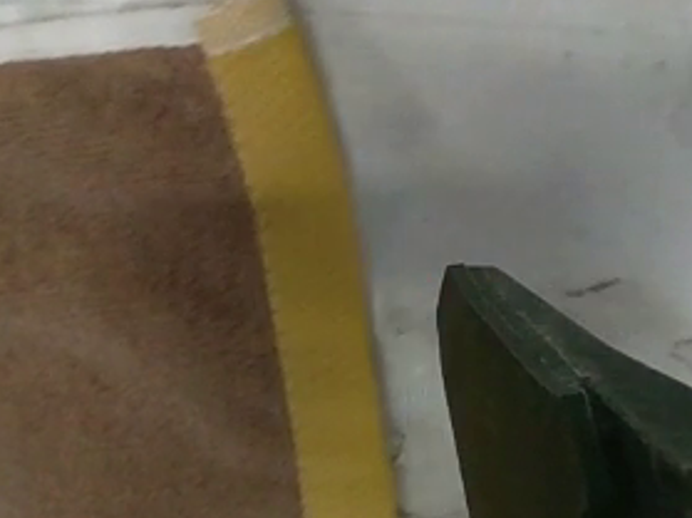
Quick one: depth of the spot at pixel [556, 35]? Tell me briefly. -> Approximately 15.9 centimeters.
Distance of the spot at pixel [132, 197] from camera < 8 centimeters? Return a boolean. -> false
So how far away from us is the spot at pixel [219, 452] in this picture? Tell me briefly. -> 19.3 centimeters or so.
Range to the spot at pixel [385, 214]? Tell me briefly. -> Its depth is about 17.3 centimeters.
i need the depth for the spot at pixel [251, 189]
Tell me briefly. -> 17.6 centimeters or so.
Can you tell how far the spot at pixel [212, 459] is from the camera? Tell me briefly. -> The camera is 19.4 centimeters from the spot at pixel [212, 459].
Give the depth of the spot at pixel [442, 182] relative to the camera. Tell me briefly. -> Depth: 17.0 centimeters.
